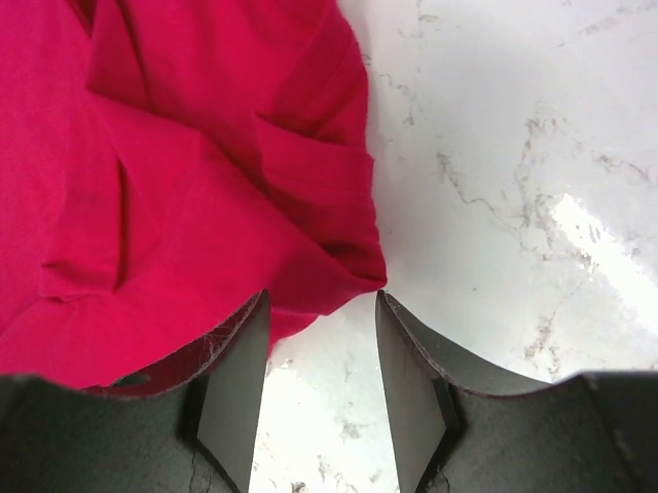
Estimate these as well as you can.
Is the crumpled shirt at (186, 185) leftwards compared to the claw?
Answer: Yes.
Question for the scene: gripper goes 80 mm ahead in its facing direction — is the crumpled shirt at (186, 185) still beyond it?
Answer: No.
